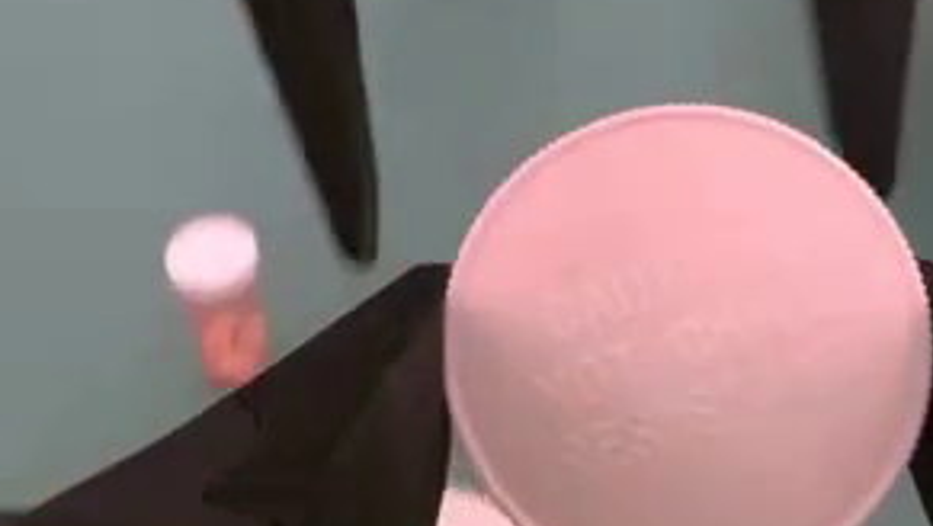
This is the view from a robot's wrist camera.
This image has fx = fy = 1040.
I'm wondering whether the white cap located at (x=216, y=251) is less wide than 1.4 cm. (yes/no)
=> No
